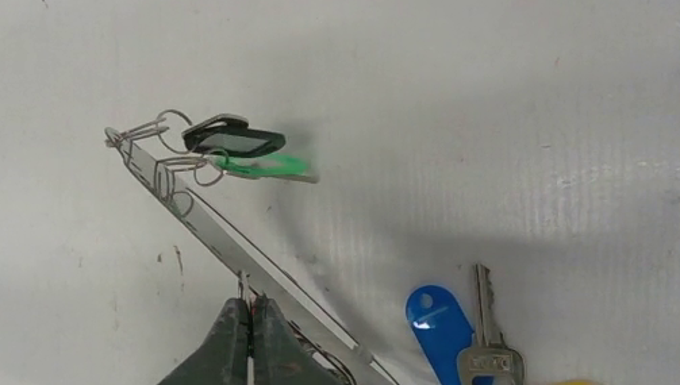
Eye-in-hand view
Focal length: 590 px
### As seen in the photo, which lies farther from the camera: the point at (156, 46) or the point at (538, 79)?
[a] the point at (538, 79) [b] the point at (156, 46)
[b]

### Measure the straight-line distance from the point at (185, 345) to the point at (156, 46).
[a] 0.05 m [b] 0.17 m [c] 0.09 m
[b]

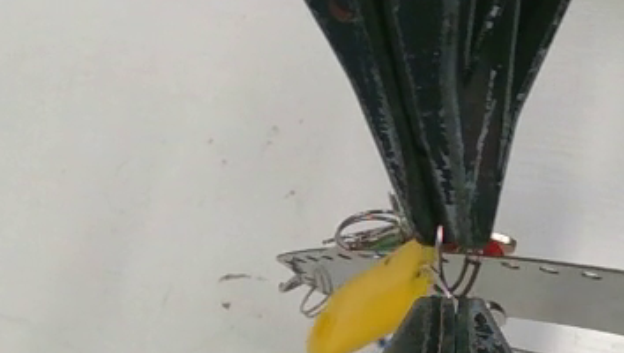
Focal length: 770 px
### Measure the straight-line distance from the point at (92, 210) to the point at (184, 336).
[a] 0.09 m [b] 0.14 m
[a]

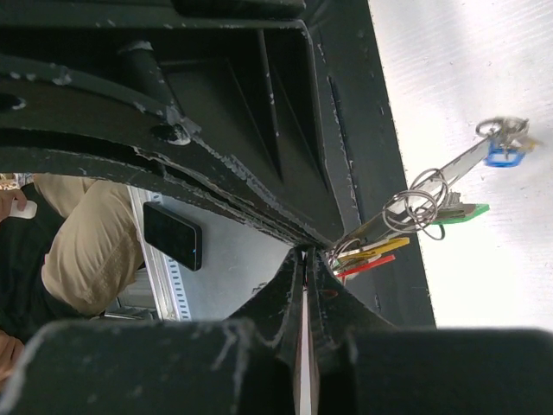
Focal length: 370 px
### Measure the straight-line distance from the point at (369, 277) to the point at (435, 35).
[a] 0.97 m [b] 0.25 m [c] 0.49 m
[b]

